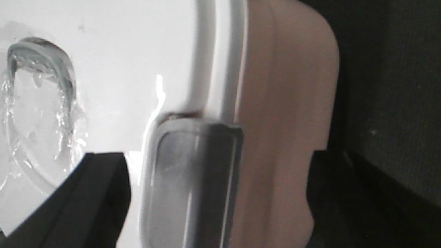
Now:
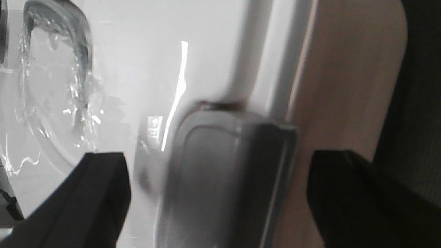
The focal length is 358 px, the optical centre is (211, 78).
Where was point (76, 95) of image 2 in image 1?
[62, 124]
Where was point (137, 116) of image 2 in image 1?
[118, 134]
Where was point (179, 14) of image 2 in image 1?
[148, 48]
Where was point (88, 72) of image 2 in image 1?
[73, 102]
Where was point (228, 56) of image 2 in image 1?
[187, 76]
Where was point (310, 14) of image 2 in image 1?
[243, 42]
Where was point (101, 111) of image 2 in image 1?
[86, 134]
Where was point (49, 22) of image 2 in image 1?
[34, 63]
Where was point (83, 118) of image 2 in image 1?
[69, 144]
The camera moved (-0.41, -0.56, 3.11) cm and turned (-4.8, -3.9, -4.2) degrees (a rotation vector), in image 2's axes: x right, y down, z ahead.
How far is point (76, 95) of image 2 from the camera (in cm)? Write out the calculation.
Same point in image 1: (62, 124)
Lens distortion: small
Corrected for the turn = (62, 124) rotated by (4.8, 3.9, 4.2) degrees = (89, 83)
Disparity in x = 89 - 76 = 13 px
Pixels from centre = 89 - 211 = -122 px
Depth = (focal length × move right - pixels from centre × move ahead) / disparity = (358 × (-0.41) - (-122) × 3.11) / 13 = (-146.78 - (-379.42)) / 13 = 232.64 / 13 = 17.9 cm
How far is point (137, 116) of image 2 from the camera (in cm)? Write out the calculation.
Same point in image 1: (118, 134)
Lens distortion: small
Corrected for the turn = (118, 134) rotated by (4.8, 3.9, 4.2) degrees = (142, 97)
Disparity in y = 97 - 116 = -19 px
Pixels from centre = 97 - 78 = 19 px
Depth = (focal length × move down - pixels from centre × move ahead) / disparity = (358 × (-0.56) - 19 × 3.11) / (-19) = (-200.48 - 59.09) / (-19) = -259.57 / (-19) = 13.7 cm
